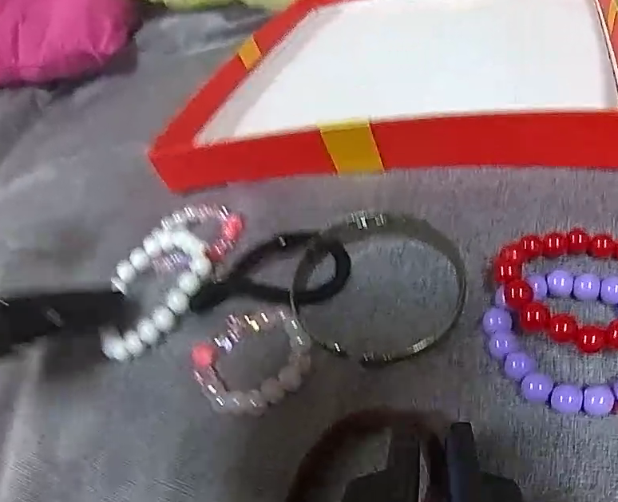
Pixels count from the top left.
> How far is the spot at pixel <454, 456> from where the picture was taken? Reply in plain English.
The camera sees the spot at pixel <454, 456> at a depth of 9.7 centimetres.
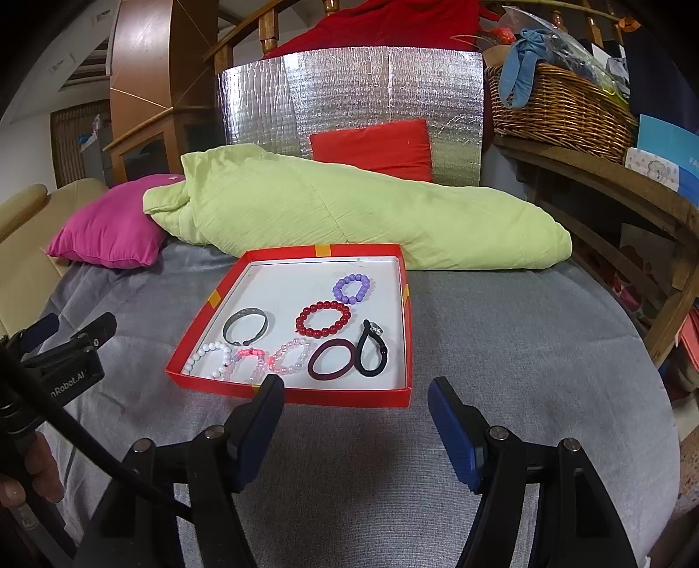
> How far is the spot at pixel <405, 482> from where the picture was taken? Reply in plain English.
The camera sees the spot at pixel <405, 482> at a depth of 17.4 centimetres.
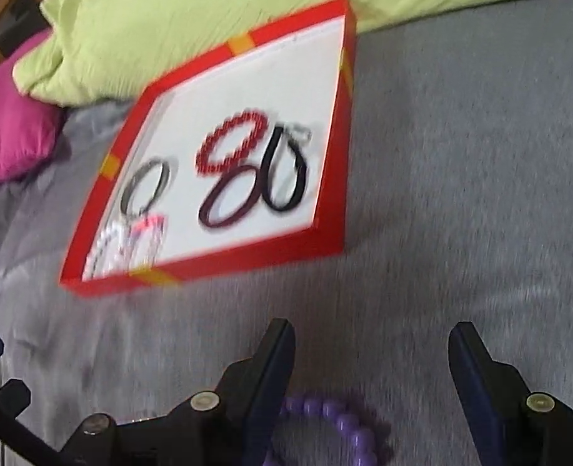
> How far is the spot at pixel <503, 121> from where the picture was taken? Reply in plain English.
The camera sees the spot at pixel <503, 121> at a depth of 19.7 centimetres.
